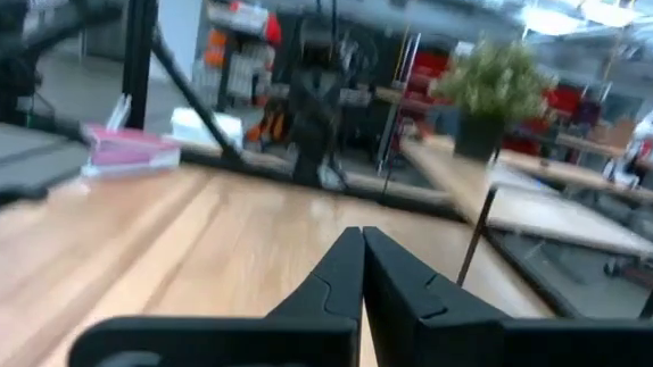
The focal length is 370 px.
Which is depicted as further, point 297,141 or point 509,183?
point 297,141

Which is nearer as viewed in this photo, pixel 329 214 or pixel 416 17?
pixel 329 214

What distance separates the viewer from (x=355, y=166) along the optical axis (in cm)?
357.2

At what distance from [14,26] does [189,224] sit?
0.537 meters

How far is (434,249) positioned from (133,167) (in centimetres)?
52.2

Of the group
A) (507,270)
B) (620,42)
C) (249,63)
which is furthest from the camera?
(620,42)

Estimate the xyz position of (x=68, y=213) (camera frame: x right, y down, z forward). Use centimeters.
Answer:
(-32.6, 3.7, 46.1)

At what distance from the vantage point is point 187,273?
404 millimetres

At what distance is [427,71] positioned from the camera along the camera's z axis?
3.853 m

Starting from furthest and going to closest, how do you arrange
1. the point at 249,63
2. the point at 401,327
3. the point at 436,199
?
the point at 249,63 > the point at 436,199 > the point at 401,327

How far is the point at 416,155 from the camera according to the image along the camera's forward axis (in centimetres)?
60.0

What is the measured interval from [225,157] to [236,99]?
2061 millimetres

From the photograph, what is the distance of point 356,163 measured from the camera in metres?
3.687

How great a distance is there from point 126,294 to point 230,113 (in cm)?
246.2

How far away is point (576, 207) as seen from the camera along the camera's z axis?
476 millimetres

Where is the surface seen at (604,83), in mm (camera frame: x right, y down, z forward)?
(3149, -1135, 4141)

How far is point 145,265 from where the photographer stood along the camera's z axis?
399mm

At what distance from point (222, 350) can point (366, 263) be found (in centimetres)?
5.4

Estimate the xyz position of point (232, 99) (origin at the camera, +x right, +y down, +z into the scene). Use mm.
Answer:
(-685, -614, 2676)

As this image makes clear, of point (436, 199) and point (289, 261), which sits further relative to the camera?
point (436, 199)

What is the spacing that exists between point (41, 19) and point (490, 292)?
0.918m

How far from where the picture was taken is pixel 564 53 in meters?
4.216

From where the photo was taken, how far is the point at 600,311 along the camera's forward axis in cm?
215.8
